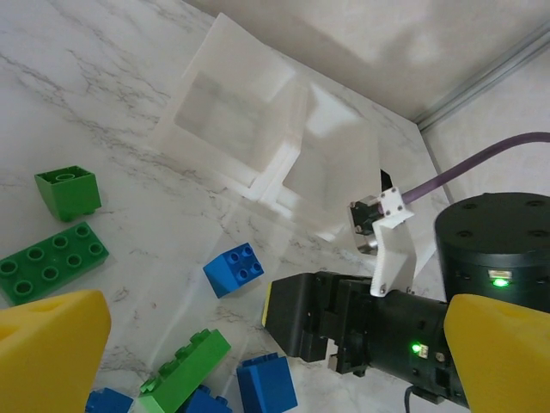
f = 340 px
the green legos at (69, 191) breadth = 4 cm
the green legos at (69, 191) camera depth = 25 cm
